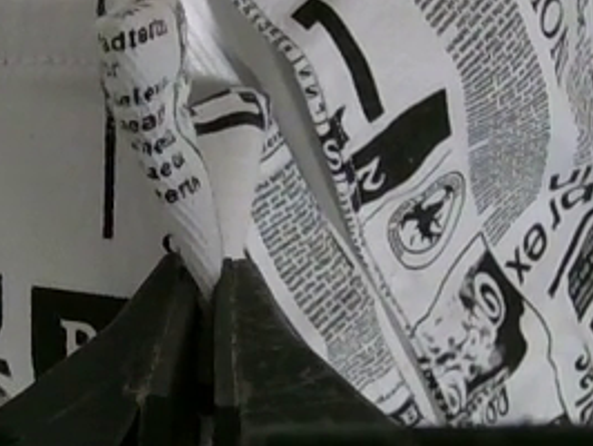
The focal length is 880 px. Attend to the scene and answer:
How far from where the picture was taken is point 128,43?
0.420ft

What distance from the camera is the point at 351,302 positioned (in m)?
0.346

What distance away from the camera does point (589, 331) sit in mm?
488

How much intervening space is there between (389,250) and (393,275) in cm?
1.3

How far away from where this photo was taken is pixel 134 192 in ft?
0.468

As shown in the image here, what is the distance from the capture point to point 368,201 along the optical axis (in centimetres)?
32.5

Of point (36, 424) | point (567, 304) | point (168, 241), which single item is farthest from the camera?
point (567, 304)

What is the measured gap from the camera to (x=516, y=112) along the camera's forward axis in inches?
13.75

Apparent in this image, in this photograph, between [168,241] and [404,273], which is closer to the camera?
[168,241]

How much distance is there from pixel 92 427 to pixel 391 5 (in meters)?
0.242

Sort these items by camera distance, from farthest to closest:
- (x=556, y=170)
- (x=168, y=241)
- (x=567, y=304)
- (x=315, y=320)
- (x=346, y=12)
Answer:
(x=567, y=304) > (x=556, y=170) > (x=315, y=320) > (x=346, y=12) > (x=168, y=241)

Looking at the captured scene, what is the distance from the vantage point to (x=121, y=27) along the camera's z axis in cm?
12.7

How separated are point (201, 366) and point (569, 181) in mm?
331

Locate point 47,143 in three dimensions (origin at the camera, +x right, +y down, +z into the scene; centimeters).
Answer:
(-4.0, -1.3, 13.9)

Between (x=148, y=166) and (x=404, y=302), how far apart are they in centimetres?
24.2

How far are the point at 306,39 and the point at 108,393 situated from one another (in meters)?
0.210

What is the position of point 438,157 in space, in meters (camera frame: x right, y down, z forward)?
(0.054, -0.025, 0.337)

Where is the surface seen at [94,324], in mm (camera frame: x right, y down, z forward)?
(-36, 18, 156)

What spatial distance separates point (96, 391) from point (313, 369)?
0.023 m

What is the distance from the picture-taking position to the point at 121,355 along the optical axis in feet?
0.317

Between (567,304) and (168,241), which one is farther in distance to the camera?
(567,304)

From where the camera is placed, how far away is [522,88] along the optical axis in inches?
13.59
